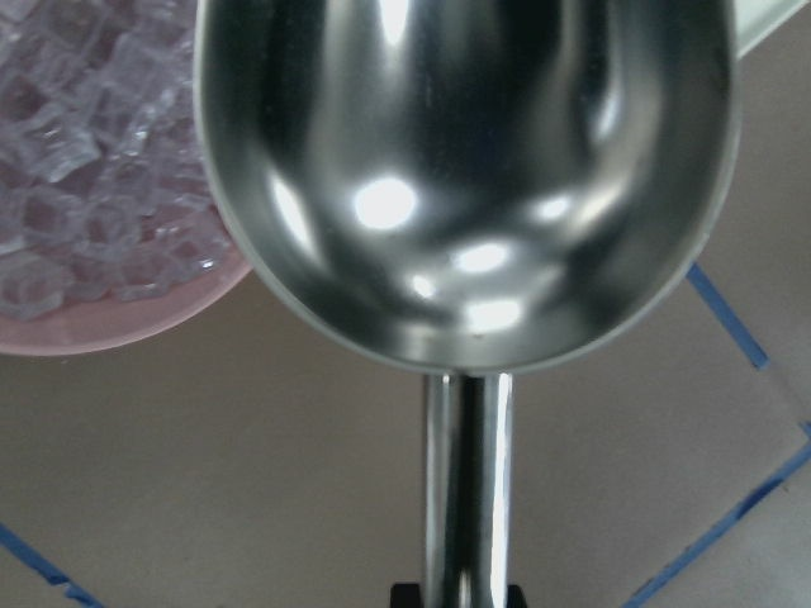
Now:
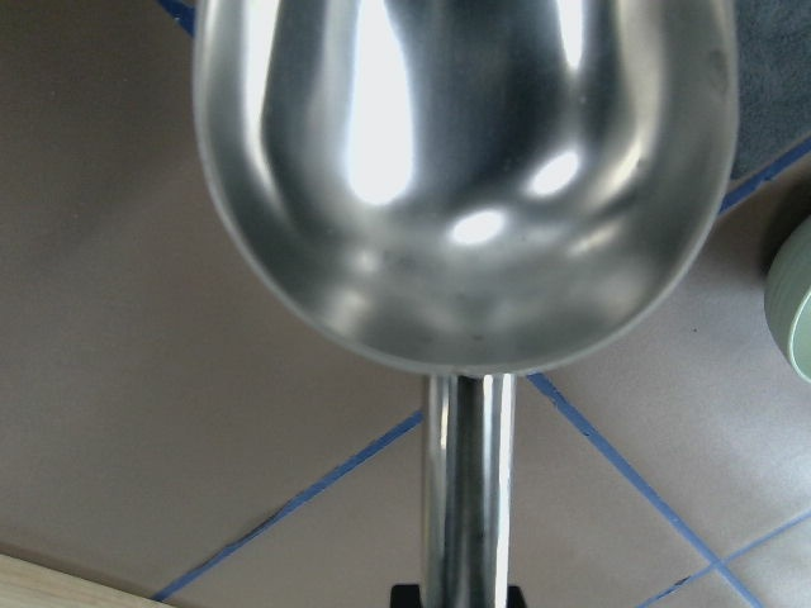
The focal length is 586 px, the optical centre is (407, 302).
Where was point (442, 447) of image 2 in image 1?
moved
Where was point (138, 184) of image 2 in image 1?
hidden
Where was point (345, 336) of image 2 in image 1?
moved
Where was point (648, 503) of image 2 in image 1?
out of view
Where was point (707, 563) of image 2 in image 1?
out of view
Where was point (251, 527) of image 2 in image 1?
out of view
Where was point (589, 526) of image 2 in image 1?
out of view
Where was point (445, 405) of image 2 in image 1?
moved
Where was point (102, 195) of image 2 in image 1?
hidden
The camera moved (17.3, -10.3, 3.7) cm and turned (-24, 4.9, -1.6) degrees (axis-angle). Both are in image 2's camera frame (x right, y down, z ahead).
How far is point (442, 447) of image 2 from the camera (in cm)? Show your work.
Same point in image 1: it moved, so can't triangulate
Depth ≈ 11.6 cm
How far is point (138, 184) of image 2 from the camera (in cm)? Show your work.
Same point in image 1: hidden, so can't triangulate
Depth ≈ 27.1 cm
